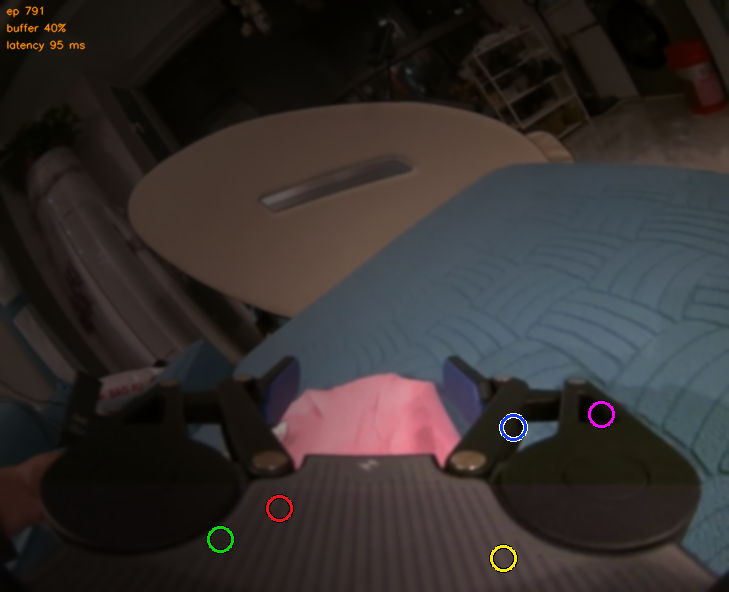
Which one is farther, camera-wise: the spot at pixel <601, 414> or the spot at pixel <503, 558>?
spot at pixel <601, 414>
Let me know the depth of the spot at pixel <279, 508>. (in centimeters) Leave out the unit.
5
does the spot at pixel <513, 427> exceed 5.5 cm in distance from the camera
yes
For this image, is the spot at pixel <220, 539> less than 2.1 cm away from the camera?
no
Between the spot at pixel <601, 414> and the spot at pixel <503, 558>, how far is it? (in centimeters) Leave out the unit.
6
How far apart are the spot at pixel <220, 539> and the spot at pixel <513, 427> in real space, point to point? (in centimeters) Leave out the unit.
7
